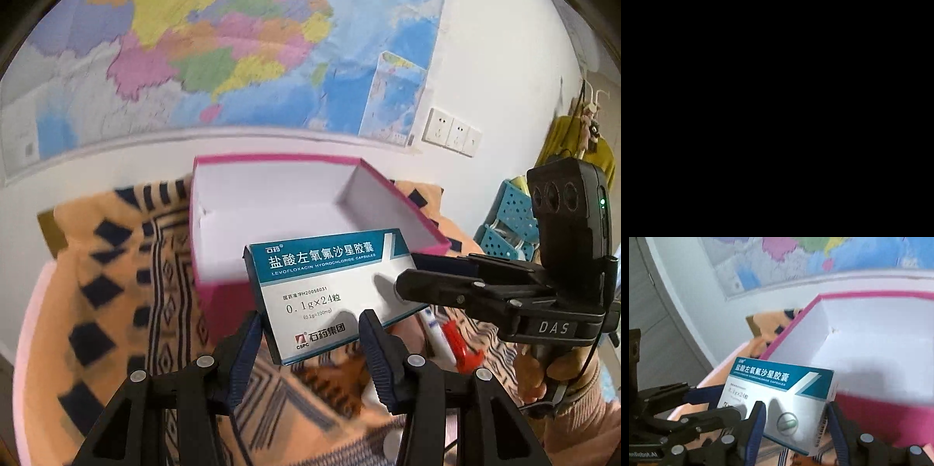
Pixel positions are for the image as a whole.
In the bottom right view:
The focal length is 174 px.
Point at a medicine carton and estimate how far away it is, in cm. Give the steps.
Location: (779, 399)
Endpoints: (766, 437), (782, 363)
Apparent size = √((782 − 766)² + (437 − 363)²) = 76 px
Physical size ≈ 6.2 cm
Depth = focal length × physical size / apparent size = 174 × 6.2 / 76 = 14.2 cm
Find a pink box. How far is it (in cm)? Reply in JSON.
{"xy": [908, 422], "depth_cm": 13.4}
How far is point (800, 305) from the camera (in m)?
0.492
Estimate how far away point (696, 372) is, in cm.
133.3
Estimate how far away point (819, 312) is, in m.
0.384
